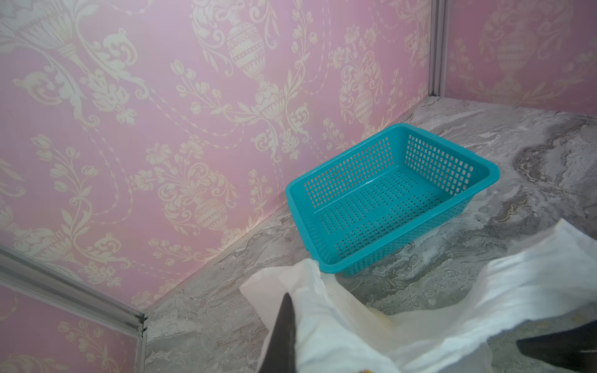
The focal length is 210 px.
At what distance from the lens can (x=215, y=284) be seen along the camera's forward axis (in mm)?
550

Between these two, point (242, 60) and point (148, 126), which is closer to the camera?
point (148, 126)

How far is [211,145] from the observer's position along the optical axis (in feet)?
1.683

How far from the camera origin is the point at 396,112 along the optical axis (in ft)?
2.555

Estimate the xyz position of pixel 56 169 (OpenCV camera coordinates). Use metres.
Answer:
(-0.453, -0.024, 0.395)

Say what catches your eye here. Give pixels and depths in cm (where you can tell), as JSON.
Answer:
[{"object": "bag", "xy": [420, 322]}, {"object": "basket", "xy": [387, 193], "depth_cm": 54.4}]

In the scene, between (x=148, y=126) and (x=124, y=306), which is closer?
(x=148, y=126)

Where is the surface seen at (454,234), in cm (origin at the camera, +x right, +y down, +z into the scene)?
(31.3, 9.6, 41.4)

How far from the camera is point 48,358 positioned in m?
0.387

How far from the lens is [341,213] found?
55.8 centimetres

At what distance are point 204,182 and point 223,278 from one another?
0.792 ft

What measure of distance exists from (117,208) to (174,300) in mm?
269

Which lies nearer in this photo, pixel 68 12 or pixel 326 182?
pixel 68 12

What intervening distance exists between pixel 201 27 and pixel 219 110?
15.0 cm

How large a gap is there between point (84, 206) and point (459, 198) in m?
0.725

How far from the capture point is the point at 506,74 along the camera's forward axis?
628 millimetres

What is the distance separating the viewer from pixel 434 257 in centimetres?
40.1

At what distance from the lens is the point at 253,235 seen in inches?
24.61
